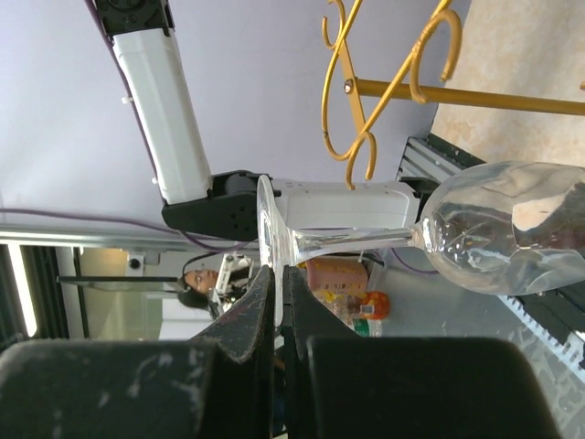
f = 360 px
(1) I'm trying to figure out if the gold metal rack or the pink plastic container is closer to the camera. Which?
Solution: gold metal rack
